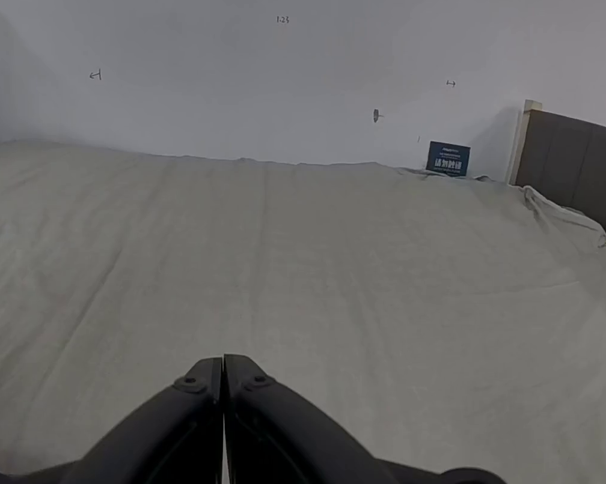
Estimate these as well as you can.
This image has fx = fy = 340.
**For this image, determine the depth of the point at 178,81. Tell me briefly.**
0.977 meters or so.

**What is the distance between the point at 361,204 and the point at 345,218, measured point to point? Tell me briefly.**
Around 0.103 meters.

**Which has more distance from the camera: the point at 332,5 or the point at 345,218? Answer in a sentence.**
The point at 332,5 is further.

